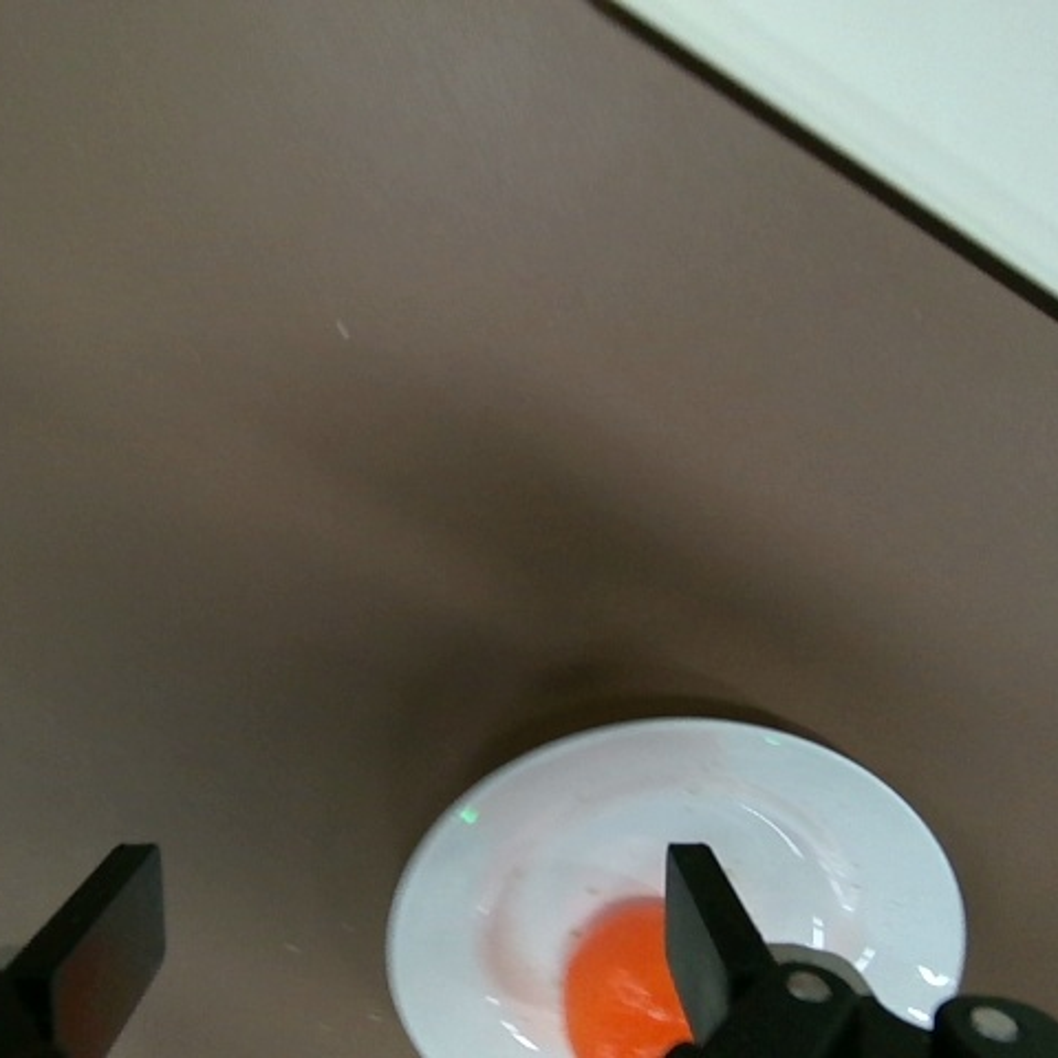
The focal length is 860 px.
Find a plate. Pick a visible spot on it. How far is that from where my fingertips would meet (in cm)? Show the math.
Where the fingertips would meet: at (416, 861), depth: about 16.4 cm
Plate: at (838, 869), depth: about 32.8 cm
Forward = object depth - fingertip depth = 32.8 - 16.4 = 16.4 cm
Right of the fingertips: about 15.3 cm
Down from the fingertips: about 6.6 cm
Distance = sqrt(forward^2 + right^2 + down^2) = sqrt(16.4^2 + 15.3^2 + 6.6^2) = 23.4 cm
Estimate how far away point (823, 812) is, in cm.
32.0
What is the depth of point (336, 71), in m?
0.270
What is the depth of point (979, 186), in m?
0.272
